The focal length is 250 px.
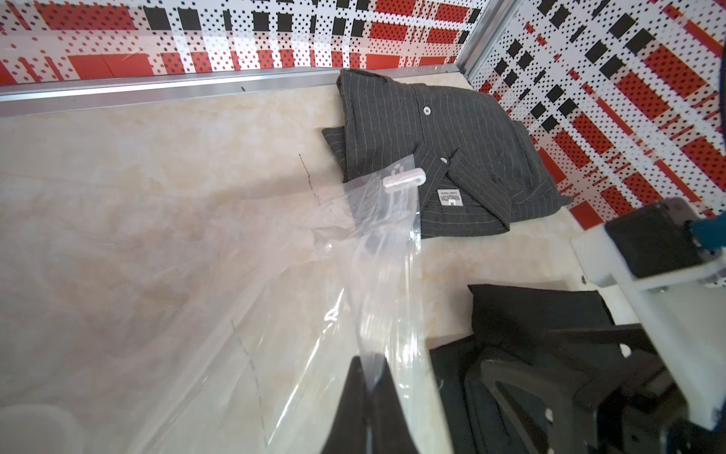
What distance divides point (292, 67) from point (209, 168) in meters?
0.206

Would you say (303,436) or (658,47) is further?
(658,47)

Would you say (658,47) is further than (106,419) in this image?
Yes

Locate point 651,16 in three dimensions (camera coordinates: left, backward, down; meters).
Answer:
(-0.367, -0.325, -0.249)

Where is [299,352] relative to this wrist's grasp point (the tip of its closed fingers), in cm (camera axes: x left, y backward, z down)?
(5.4, -11.2, 4.8)

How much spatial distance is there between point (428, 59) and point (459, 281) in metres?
0.403

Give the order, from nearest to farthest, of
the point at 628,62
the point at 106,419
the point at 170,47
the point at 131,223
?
the point at 106,419, the point at 131,223, the point at 170,47, the point at 628,62

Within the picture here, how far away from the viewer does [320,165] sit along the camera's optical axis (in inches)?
11.53

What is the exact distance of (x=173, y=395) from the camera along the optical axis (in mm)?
174

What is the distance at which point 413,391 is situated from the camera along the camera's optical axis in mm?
220

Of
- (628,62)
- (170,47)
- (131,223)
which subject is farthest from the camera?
(628,62)

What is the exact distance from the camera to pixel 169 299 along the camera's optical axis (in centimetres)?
19.7

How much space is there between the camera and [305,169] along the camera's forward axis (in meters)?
0.284

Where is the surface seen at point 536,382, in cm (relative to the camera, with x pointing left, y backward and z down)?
(-10.0, -14.9, 8.7)

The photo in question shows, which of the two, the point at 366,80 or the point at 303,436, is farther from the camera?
the point at 366,80

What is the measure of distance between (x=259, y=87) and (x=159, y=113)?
11.7 centimetres

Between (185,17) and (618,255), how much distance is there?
43.4 cm

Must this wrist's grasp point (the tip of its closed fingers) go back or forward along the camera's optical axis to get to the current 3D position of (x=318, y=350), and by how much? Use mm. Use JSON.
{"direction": "forward", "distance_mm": 117}

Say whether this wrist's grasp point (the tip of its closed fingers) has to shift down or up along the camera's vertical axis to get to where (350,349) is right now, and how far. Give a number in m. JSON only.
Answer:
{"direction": "down", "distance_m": 0.051}

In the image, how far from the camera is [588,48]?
382 mm

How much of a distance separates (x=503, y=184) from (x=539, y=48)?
266mm

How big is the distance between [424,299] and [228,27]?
14.83 inches

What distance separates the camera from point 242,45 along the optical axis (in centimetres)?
33.0

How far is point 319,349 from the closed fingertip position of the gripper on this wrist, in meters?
0.133

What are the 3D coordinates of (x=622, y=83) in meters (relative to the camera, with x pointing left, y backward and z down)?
(-0.369, -0.363, -0.188)

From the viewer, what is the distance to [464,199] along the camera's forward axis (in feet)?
1.054

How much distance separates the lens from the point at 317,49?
0.380 m
